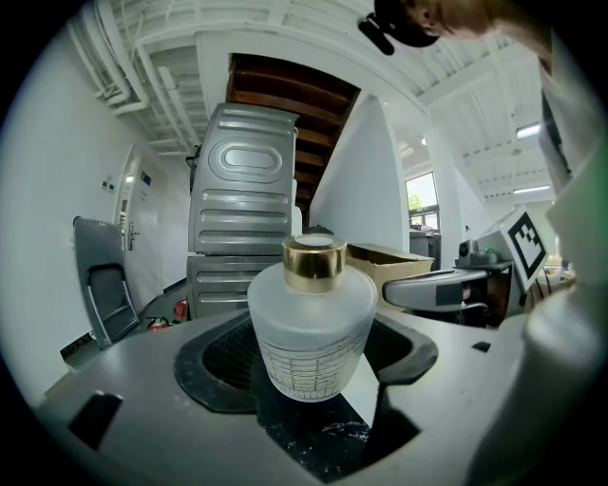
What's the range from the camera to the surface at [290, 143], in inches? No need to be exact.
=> 27 inches
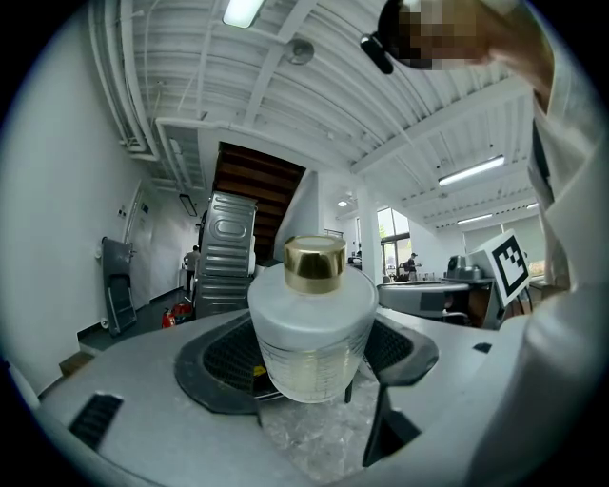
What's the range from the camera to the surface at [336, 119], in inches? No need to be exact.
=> 53 inches
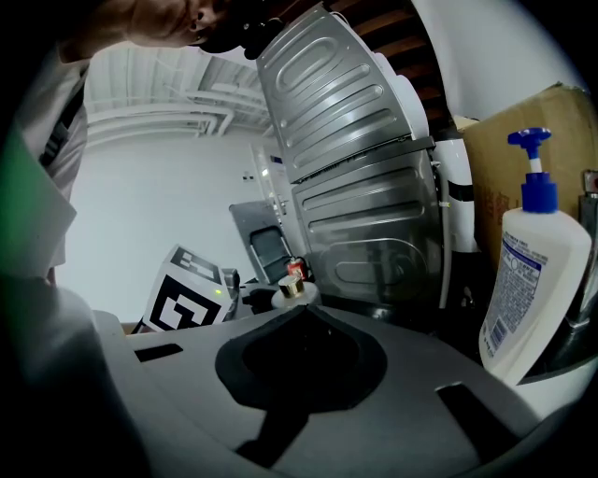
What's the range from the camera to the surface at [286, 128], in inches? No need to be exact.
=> 19 inches
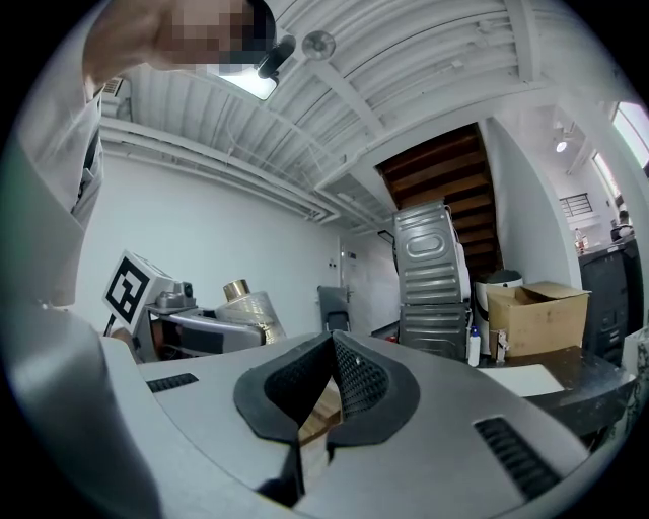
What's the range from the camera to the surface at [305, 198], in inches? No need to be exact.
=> 79 inches
